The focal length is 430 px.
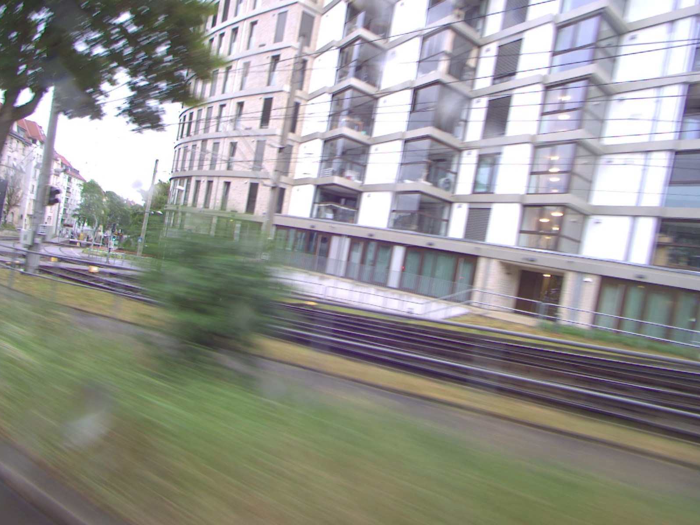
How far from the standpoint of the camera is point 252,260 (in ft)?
10.9

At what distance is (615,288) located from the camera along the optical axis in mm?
19043

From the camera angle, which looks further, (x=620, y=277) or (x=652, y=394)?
(x=620, y=277)

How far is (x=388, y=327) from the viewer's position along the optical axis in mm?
13677

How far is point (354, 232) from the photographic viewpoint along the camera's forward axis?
2499 centimetres

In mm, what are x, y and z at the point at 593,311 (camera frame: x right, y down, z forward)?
(10739, 2074, 19188)

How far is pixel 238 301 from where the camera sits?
10.3 feet

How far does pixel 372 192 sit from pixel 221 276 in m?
23.8

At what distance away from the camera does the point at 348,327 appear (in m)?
12.6

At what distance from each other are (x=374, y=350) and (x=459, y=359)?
5.89 ft

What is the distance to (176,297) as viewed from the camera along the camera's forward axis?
130 inches

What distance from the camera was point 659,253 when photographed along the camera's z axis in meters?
19.4

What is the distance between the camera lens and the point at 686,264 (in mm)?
18897

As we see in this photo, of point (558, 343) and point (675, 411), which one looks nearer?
point (675, 411)

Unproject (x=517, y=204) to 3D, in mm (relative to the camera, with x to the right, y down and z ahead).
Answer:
(8297, -2771, 21631)

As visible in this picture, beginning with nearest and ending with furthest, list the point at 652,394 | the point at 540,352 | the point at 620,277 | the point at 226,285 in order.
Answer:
the point at 226,285
the point at 652,394
the point at 540,352
the point at 620,277

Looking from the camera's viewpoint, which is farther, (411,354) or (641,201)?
(641,201)

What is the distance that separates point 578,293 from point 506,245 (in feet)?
12.1

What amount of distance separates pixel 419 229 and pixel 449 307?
713 centimetres

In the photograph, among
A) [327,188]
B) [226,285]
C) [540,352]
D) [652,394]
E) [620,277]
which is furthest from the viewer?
[327,188]

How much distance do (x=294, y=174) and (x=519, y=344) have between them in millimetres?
20623

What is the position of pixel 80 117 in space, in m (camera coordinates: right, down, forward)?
(-6.05, -3.12, 9.65)

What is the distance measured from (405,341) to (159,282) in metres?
8.14
